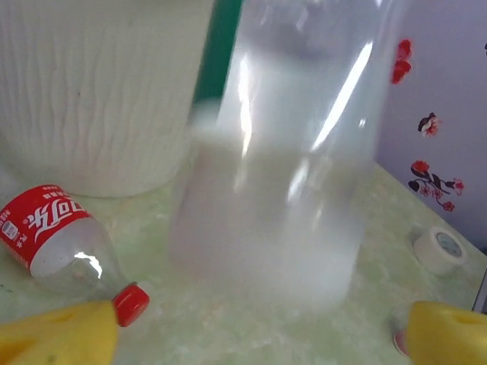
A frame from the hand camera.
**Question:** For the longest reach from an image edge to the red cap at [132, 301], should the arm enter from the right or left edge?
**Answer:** right

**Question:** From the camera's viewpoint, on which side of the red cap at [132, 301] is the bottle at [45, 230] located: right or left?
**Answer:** left

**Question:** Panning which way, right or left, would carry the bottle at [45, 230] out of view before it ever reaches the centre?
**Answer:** right

